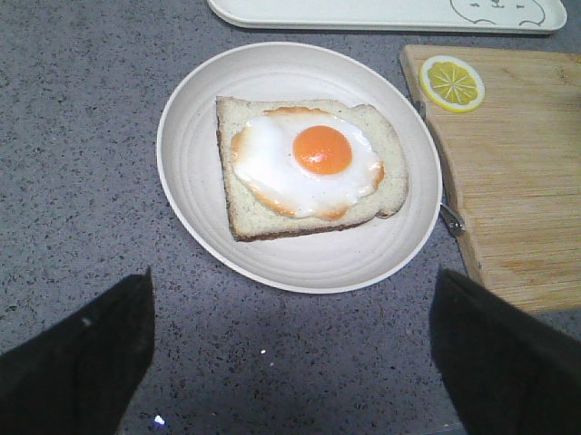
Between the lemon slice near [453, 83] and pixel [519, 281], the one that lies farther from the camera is the lemon slice near [453, 83].
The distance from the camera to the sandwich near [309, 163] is 302 millimeters.
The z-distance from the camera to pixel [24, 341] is 240 millimeters.
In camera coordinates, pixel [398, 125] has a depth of 345 millimeters.
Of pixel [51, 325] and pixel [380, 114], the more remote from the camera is pixel [380, 114].
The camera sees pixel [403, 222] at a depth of 317 millimeters.
